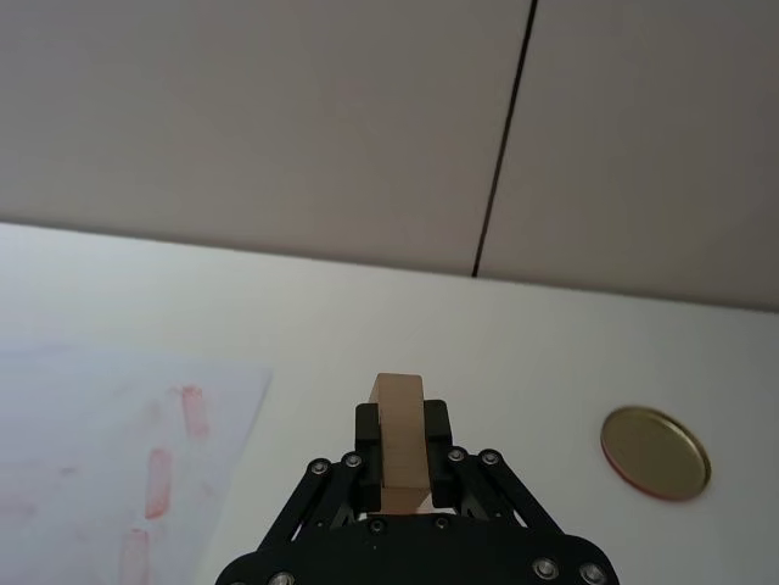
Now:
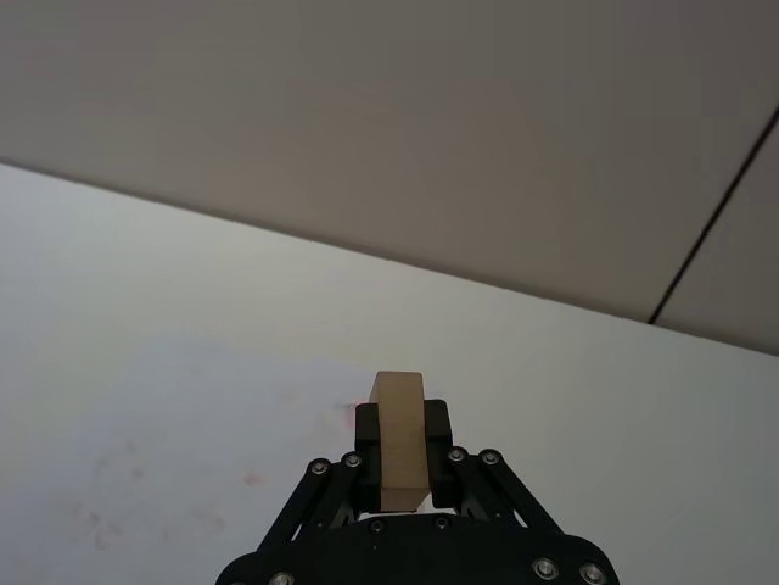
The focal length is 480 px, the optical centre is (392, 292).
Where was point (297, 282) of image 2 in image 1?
[138, 281]
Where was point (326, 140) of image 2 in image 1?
[146, 139]
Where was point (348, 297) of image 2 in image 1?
[190, 289]
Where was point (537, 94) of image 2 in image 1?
[329, 72]
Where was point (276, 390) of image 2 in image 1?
[112, 386]
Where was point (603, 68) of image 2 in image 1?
[379, 42]
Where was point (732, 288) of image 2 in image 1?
[539, 231]
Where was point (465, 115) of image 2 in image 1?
[270, 99]
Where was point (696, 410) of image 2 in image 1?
[517, 342]
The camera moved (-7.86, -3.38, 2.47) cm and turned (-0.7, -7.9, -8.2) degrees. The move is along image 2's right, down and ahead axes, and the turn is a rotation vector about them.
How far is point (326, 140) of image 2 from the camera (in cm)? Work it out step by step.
Same point in image 1: (146, 139)
Lens distortion: small
Corrected for the turn = (146, 139) rotated by (0.7, 7.9, 8.2) degrees = (246, 114)
Parallax in x = 246 - 326 = -80 px
Pixels from centre = 246 - 392 = -146 px
Depth = (focal length * move right - pixels from centre * move ahead) / parallax = (480 * (-7.86) - (-146) * 2.47) / (-80) = (-3772.8 - (-360.62)) / (-80) = -3412.18 / (-80) = 42.7 cm
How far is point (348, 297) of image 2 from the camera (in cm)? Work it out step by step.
Same point in image 1: (190, 289)
Lens distortion: small
Corrected for the turn = (190, 289) rotated by (0.7, 7.9, 8.2) degrees = (267, 261)
Parallax in x = 267 - 348 = -81 px
Pixels from centre = 267 - 392 = -125 px
Depth = (focal length * move right - pixels from centre * move ahead) / parallax = (480 * (-7.86) - (-125) * 2.47) / (-81) = (-3772.8 - (-308.75)) / (-81) = -3464.05 / (-81) = 42.8 cm
